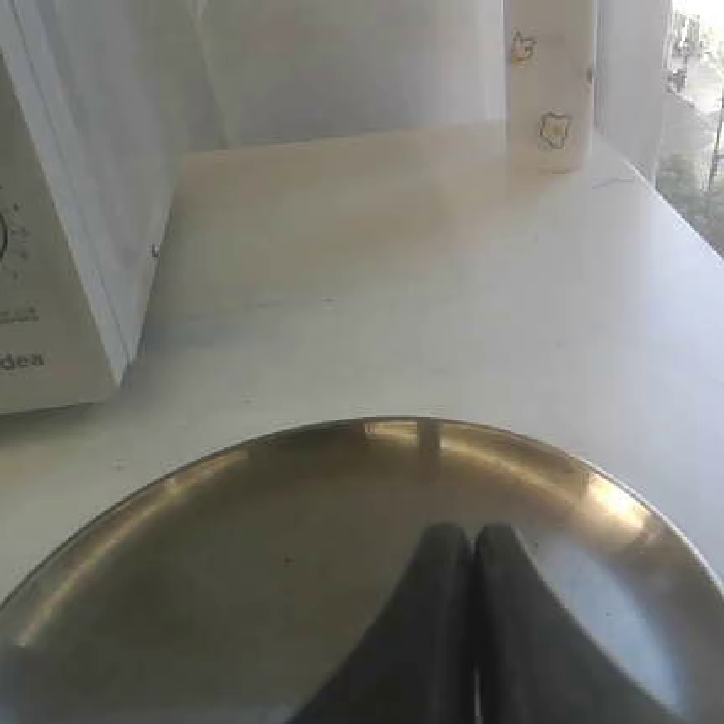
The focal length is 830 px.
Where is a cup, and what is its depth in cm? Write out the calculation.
Pixel: (551, 78)
Endpoints: (507, 86), (593, 86)
Size in pixels = 593 - 507 = 86 px
Real size ≈ 6.4 cm
Distance = focal length × real size / size in pixels = 830 × 6.4 / 86 = 61.8 cm
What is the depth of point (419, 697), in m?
0.07
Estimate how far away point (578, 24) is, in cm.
58.7
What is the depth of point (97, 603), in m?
0.30
